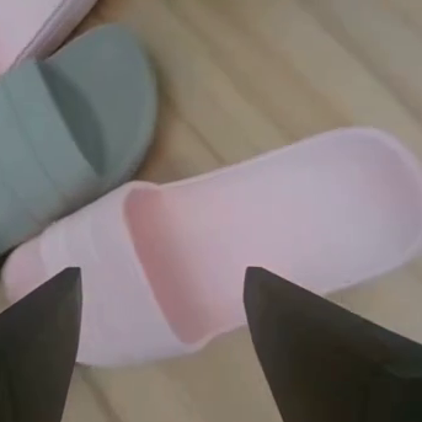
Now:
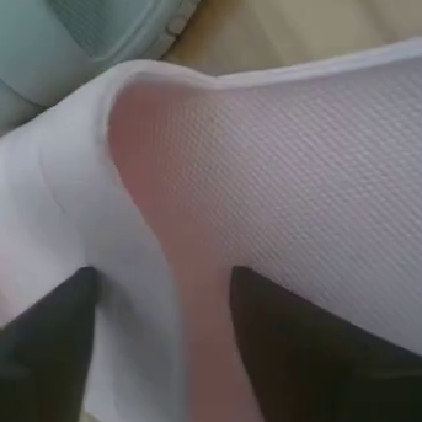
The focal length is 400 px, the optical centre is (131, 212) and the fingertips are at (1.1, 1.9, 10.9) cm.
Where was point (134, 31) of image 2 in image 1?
[121, 165]
